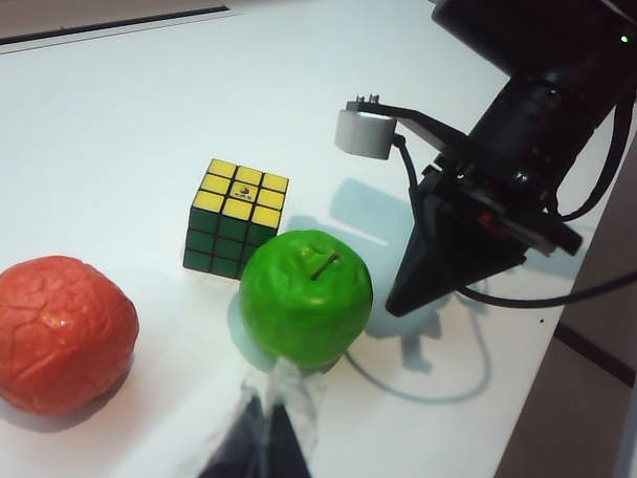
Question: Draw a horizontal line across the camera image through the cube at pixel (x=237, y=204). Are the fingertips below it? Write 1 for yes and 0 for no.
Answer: 1.

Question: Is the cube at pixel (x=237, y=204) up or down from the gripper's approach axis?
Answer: In the gripper's frame, the vertical direction toward the cube at pixel (x=237, y=204) is down.

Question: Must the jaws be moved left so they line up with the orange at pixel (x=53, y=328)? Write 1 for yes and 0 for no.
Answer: 1

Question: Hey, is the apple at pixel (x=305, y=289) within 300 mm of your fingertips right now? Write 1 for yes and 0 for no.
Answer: 1

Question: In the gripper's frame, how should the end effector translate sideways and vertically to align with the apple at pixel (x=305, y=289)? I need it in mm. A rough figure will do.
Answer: The alignment correction needed for the apple at pixel (x=305, y=289) in the gripper frame is 5 mm to the right and 72 mm down.

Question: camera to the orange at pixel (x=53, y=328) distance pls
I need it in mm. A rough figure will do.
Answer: I'd estimate 207 mm.

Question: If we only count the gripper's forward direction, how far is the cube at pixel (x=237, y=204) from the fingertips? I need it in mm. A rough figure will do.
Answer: Still 211 mm.

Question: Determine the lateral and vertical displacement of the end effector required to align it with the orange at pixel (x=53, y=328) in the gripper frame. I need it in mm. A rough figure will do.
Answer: Shift 103 mm to the left and 59 mm down.

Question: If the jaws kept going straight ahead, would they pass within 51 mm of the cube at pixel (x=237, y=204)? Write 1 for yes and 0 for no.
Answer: 0

